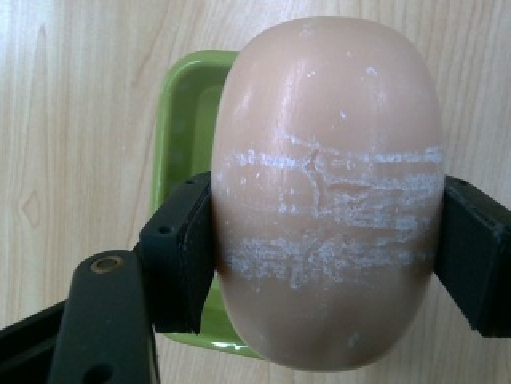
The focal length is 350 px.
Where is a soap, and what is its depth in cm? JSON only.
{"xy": [328, 192], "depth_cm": 6.9}
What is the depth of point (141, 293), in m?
0.060
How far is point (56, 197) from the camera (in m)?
0.199
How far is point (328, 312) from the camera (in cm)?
7.4
